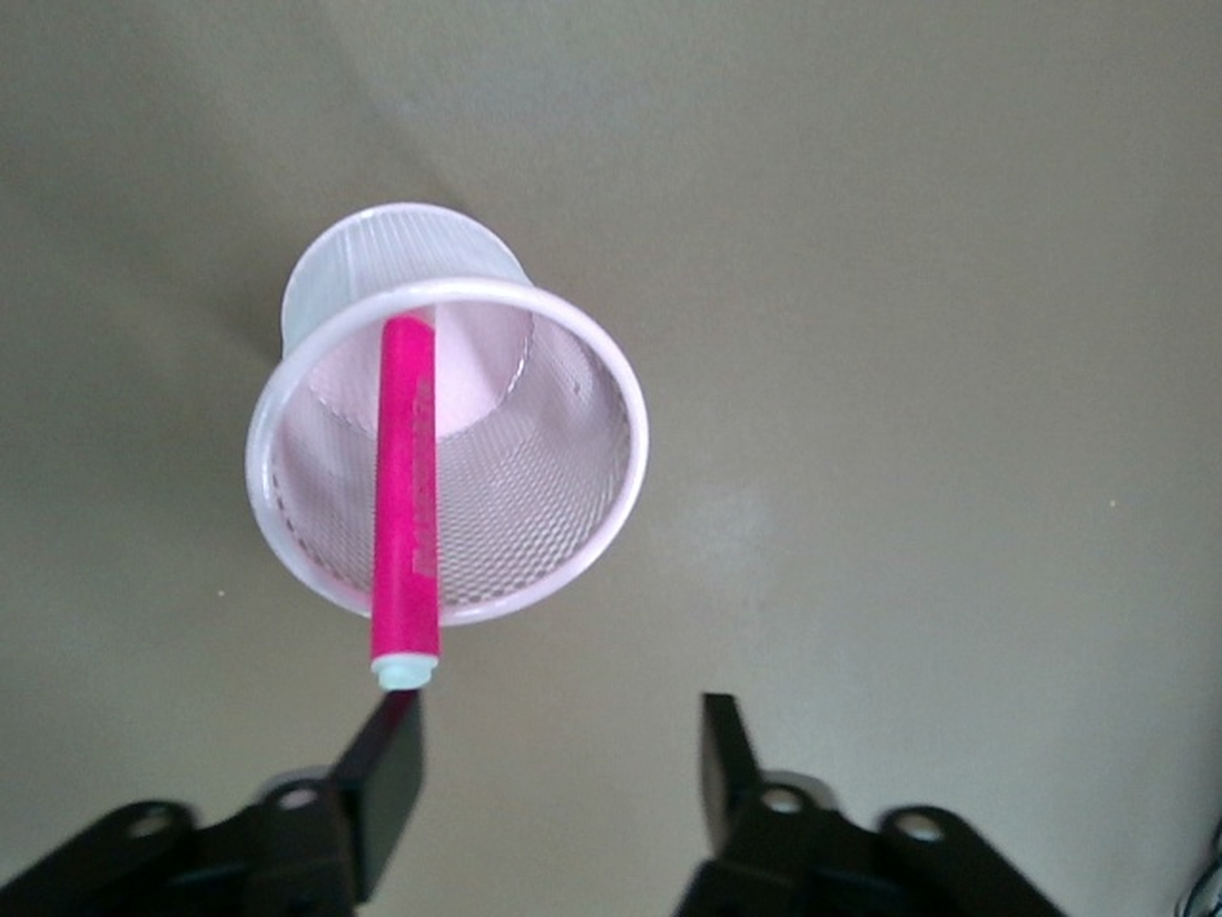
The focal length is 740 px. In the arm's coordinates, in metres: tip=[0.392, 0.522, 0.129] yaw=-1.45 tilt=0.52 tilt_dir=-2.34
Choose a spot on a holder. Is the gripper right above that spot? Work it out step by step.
Holder: pixel (554, 516)
Spot straight below the gripper: (520, 613)
Error right in the picture ≈ 0.016 m
Error up in the picture ≈ 0.015 m
Picture right, in the arm's axes = (cos(yaw), sin(yaw)) = (cos(-1.45), sin(-1.45)) = (0.121, -0.993)
Picture up, in the arm's axes = (-sin(yaw), cos(yaw)) = (0.993, 0.121)
Move = error right × picture right + error up × picture up = 0.016 × (0.121, -0.993) + 0.015 × (0.993, 0.121) = (0.017, -0.014) m
Goal = tip + move = (0.392, 0.522) + (0.017, -0.014) = (0.409, 0.508) m
Length of the move = √(0.017² + (-0.014)²) = 0.022 m
Lined up (within 0.02 m)? 0.022 ≥ 0.02, so no
